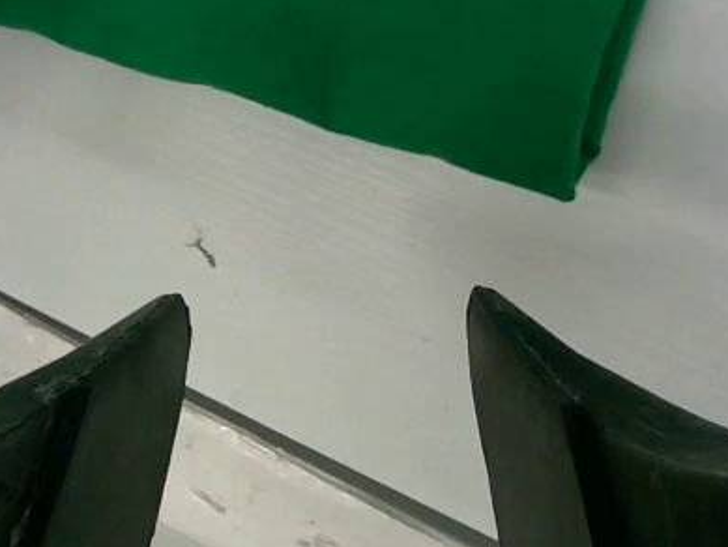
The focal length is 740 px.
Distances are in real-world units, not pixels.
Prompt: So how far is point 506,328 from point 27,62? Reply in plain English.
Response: It comes to 0.218 m.

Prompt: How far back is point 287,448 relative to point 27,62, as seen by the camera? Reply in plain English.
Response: About 0.045 m further away.

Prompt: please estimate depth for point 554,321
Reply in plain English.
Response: I'd say 0.219 m.

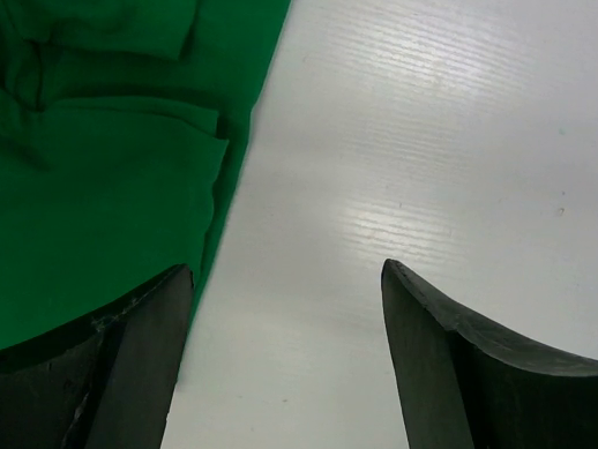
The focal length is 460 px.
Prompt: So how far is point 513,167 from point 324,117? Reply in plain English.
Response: It comes to 0.107 m.

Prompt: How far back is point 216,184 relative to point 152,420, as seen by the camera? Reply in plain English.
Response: About 0.129 m further away.

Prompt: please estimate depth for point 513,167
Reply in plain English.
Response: I'd say 0.247 m.

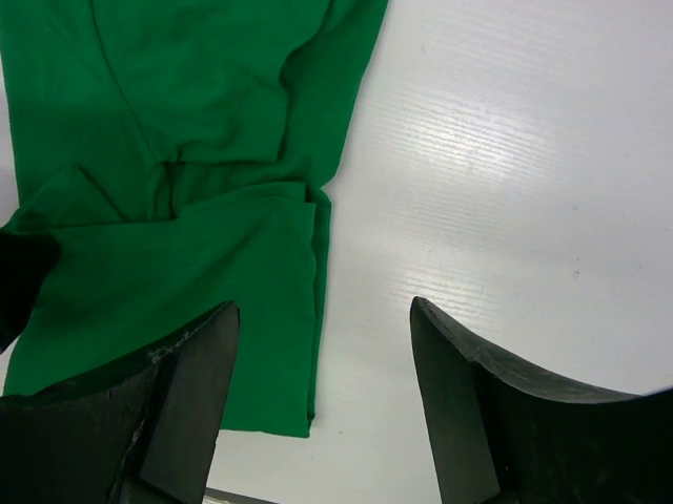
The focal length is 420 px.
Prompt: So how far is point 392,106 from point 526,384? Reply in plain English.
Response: It comes to 0.216 m.

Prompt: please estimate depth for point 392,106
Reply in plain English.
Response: I'd say 0.256 m.

